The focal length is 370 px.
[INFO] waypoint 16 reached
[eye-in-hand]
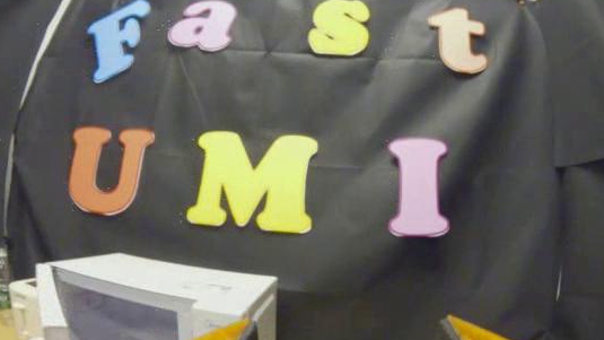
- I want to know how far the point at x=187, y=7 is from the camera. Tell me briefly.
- Maybe 111.8cm.
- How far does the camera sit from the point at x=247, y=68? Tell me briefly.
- The point at x=247, y=68 sits about 105.5cm away.
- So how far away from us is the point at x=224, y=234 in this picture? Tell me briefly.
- Maybe 96.6cm.
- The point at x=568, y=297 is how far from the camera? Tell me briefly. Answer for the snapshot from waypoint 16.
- Roughly 72.0cm.
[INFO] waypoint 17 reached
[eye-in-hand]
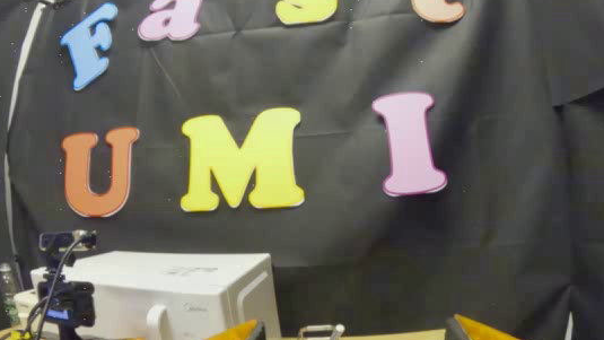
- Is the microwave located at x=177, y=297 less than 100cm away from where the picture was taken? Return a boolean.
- True
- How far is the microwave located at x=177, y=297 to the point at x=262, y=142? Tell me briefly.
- Just about 56.0cm.
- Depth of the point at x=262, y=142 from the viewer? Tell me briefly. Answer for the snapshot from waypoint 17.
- It's about 95.6cm away.
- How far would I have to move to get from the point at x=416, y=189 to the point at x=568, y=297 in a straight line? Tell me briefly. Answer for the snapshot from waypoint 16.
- Best guess: 55.9cm.
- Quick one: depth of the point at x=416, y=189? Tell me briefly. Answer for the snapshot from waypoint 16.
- 91.6cm or so.
